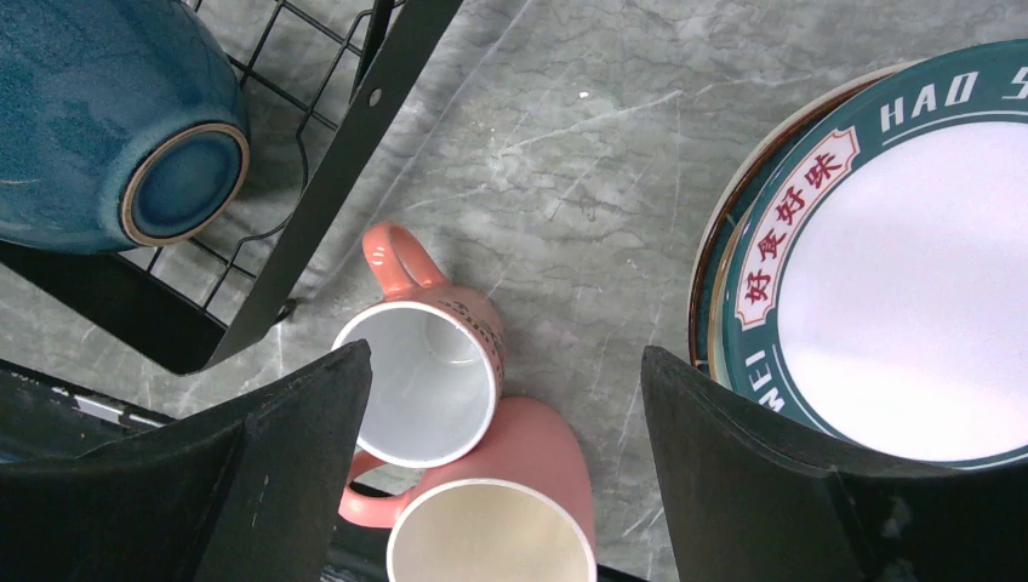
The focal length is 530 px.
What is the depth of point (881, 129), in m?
0.204
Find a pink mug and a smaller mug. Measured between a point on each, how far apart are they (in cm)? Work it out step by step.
Pink mug: at (490, 521), depth ≈ 22.1 cm
Smaller mug: at (429, 330), depth ≈ 29.2 cm
Difference in the image plane ≈ 8.4 cm
Depth difference = 29.2 − 22.1 = 7.1 cm
Straight-line distance = √(difference in the image plane² + depth difference²) = √(8.4² + 7.1²) = 11.0 cm
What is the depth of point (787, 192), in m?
0.209
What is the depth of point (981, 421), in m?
0.231
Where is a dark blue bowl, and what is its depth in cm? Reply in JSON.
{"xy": [126, 130], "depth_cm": 18.0}
